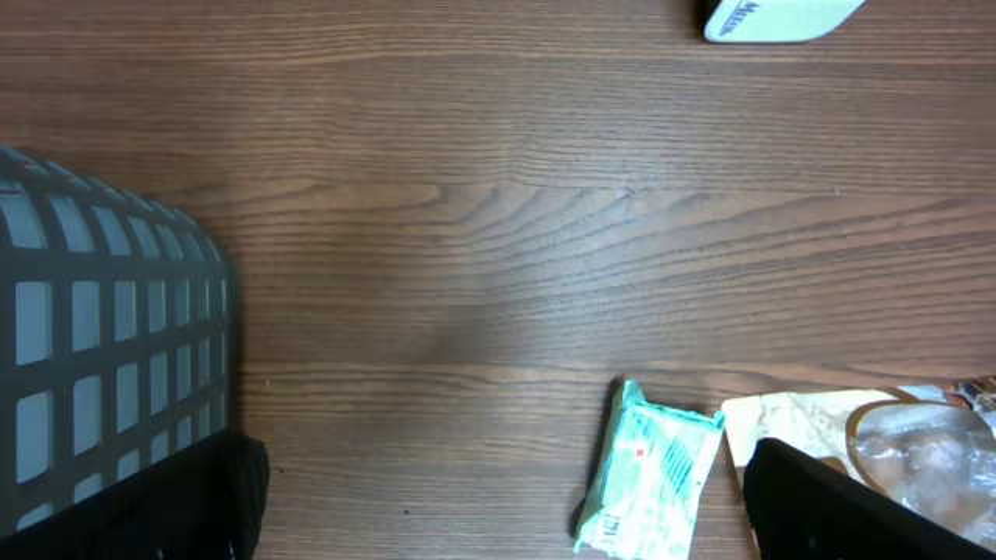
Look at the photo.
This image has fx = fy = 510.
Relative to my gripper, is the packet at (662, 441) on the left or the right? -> Right
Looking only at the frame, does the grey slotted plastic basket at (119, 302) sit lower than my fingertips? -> Nope
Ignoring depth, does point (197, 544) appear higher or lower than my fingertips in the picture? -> Lower
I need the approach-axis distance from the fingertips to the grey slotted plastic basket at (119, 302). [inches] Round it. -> Approximately 4 in
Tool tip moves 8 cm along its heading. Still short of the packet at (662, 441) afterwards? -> Yep
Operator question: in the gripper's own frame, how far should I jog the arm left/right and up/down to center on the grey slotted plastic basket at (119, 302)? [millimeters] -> Left by 148 mm, then down by 21 mm
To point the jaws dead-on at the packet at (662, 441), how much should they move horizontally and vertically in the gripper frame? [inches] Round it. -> Right by 4 in, then down by 6 in
